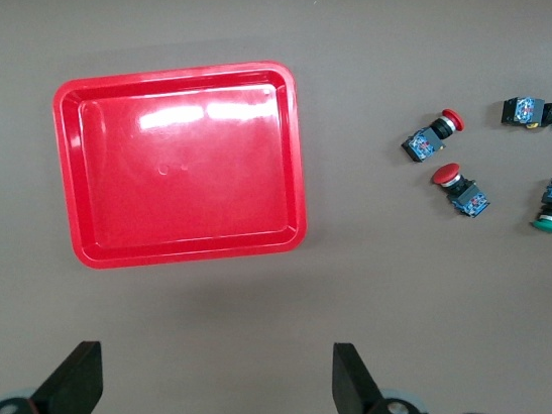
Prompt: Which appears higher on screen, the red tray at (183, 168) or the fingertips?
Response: the red tray at (183, 168)

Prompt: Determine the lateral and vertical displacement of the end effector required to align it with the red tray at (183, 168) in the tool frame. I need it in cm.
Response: left by 7.7, then up by 7.7

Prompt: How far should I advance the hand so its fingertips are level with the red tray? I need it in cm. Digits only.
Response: 41.0

